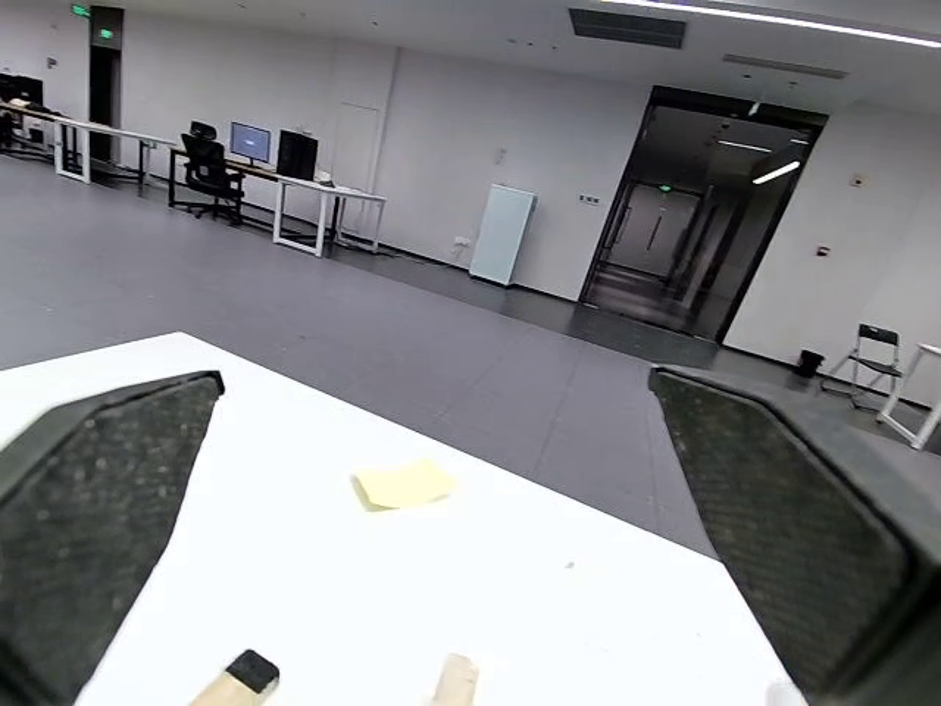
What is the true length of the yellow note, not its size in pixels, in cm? 9.8 cm.
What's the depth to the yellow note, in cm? 41.7 cm.
